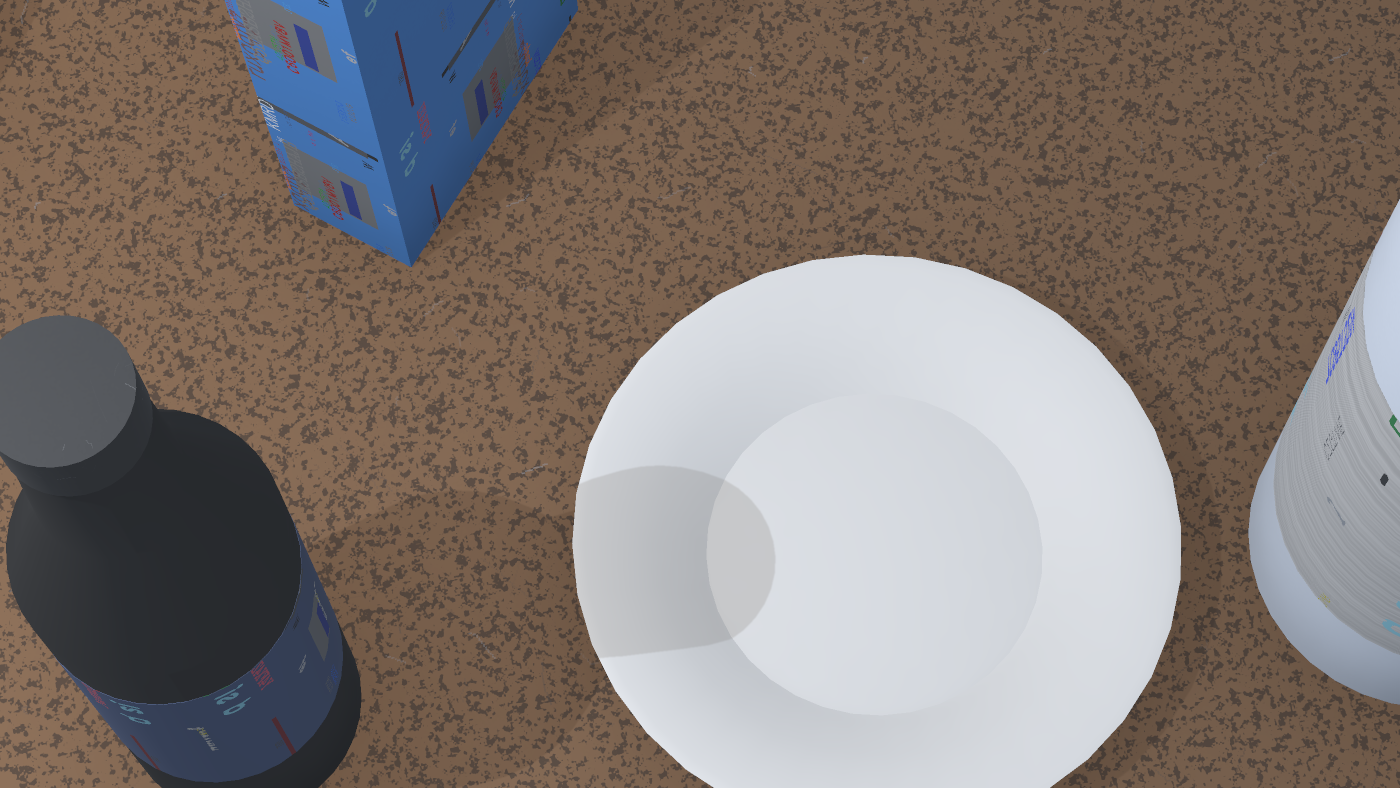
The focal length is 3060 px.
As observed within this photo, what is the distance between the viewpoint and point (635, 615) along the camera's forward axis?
2.540 feet

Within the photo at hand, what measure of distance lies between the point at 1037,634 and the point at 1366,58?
7.55 inches

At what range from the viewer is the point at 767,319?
80.1cm

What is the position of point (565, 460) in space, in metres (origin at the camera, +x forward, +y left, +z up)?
(0.803, 0.035, -0.017)

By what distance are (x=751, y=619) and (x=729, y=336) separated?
7.5 cm

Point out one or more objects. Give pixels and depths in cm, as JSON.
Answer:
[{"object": "plate", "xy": [876, 534], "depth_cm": 79.1}]

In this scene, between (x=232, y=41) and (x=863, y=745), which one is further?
(x=232, y=41)

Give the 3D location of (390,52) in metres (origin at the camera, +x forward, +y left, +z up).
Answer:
(0.723, 0.073, 0.081)

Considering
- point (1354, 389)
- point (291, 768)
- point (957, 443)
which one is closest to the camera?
point (1354, 389)

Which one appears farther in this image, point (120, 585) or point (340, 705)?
point (340, 705)

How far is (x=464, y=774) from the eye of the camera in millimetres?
775

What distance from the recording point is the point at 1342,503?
2.283ft

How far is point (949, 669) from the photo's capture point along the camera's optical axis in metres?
0.778

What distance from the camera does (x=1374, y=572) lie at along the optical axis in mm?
705

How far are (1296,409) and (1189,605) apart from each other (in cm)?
7.4

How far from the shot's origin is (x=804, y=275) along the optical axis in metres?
0.802

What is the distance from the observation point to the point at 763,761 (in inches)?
29.95

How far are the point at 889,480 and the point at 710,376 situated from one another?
5.4 centimetres
